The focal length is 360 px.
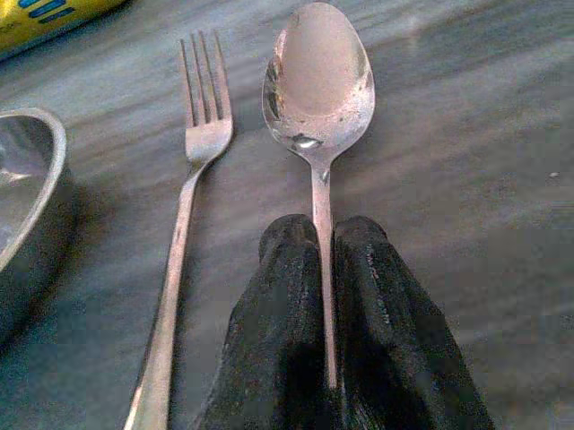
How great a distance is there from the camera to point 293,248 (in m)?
0.080

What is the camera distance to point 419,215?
0.331 ft

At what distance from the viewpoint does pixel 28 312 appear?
0.125m

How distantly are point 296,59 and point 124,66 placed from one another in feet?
0.509

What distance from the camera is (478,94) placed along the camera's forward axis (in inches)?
4.77

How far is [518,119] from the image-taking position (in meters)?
0.110

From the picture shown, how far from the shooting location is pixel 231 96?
0.169 m

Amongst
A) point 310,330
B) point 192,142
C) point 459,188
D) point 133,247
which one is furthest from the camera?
point 192,142

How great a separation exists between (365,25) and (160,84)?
11.2cm

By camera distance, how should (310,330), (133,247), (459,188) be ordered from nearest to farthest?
1. (310,330)
2. (459,188)
3. (133,247)

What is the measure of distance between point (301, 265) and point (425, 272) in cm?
3.5

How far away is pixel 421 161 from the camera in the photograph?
0.112 m

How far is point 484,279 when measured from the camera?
85 mm

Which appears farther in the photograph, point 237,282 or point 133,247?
point 133,247

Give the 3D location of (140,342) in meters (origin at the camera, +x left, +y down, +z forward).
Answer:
(0.041, 0.038, 0.103)

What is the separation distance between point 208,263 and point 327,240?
0.038 m

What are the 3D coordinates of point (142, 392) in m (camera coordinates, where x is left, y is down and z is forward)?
(0.036, 0.047, 0.093)

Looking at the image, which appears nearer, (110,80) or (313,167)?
(313,167)

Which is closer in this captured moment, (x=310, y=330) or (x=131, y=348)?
(x=310, y=330)

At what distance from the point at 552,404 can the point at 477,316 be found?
19 millimetres

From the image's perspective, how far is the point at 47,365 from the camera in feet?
0.360

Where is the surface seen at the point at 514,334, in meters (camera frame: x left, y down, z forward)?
(-0.048, 0.026, 0.076)

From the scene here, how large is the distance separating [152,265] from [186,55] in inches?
5.75
